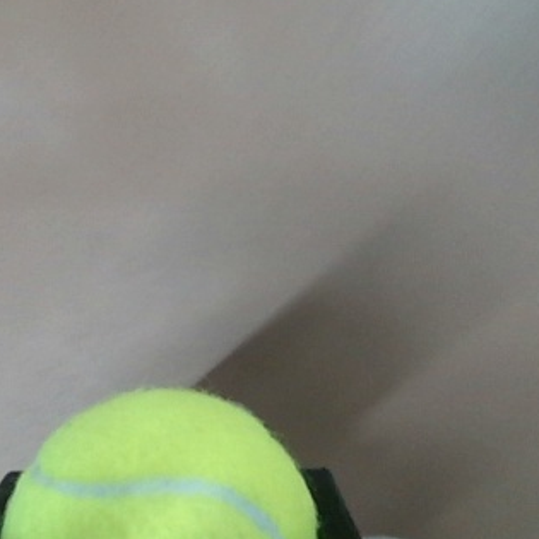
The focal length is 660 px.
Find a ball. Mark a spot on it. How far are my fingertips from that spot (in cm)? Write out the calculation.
Where the fingertips would meet: at (169, 495), depth: about 16.4 cm
Ball: at (161, 533), depth: about 10.7 cm
Forward = object depth - fingertip depth = 10.7 - 16.4 = -5.7 cm
Right of the fingertips: about 0.2 cm
Down from the fingertips: about -1.5 cm
Distance = sqrt(forward^2 + right^2 + down^2) = sqrt((-5.7)^2 + 0.2^2 + (-1.5)^2) = 5.9 cm
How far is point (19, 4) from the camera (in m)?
0.407
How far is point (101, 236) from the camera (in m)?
0.427
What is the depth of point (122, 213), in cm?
42.1
